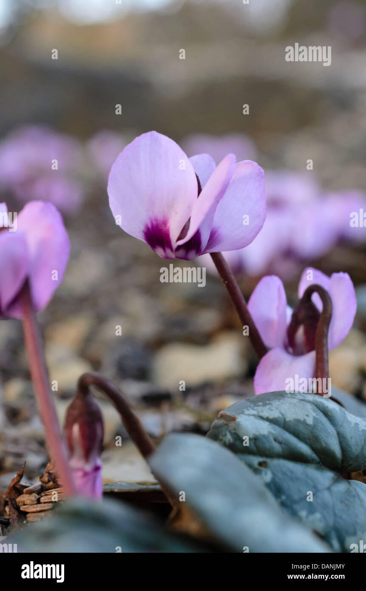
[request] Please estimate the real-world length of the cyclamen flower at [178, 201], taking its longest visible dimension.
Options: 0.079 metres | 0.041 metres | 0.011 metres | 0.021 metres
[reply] 0.021 metres
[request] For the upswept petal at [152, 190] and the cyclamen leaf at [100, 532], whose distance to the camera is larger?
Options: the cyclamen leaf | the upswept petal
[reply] the upswept petal
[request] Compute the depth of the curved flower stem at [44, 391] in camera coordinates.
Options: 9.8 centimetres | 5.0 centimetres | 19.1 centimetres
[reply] 9.8 centimetres
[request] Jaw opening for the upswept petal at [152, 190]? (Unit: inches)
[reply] 0.5 inches
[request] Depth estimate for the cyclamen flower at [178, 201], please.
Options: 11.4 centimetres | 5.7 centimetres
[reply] 11.4 centimetres
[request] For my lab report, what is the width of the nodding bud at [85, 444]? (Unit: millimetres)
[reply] 4 millimetres
